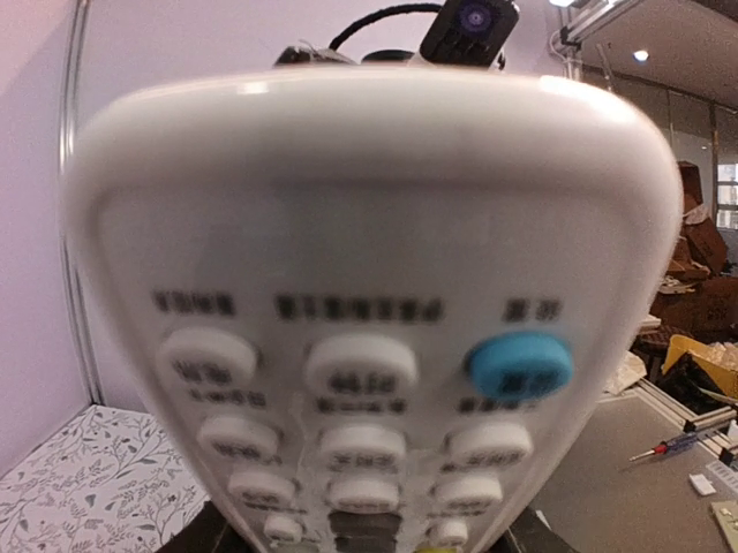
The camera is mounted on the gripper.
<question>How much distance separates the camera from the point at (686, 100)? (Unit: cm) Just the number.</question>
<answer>326.4</answer>
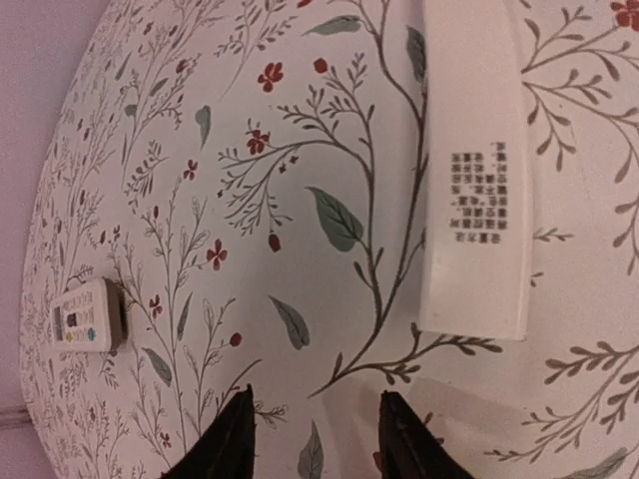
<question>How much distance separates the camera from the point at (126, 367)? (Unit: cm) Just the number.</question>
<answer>20.0</answer>
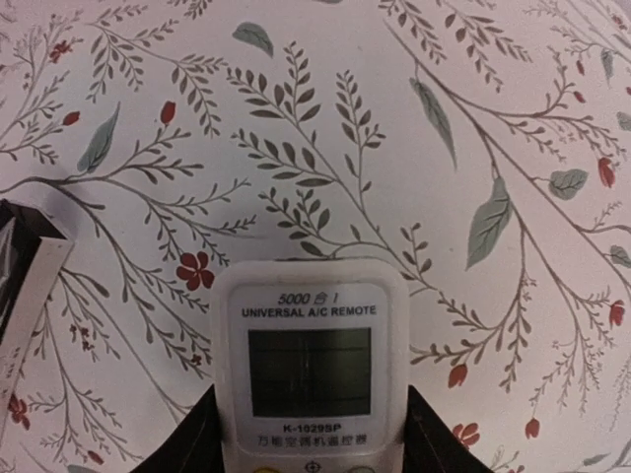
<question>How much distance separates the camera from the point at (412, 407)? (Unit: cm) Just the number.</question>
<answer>7.7</answer>
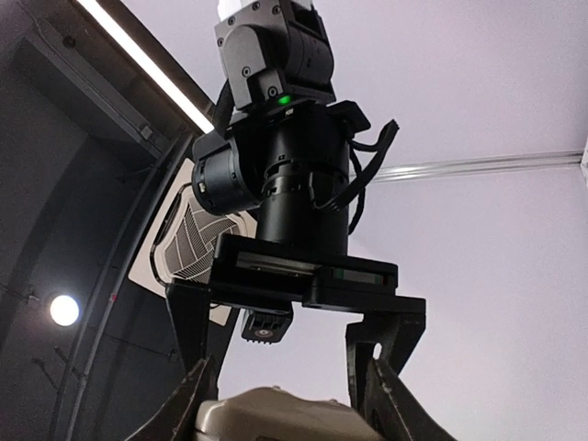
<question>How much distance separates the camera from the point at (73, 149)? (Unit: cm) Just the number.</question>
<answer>213.9</answer>
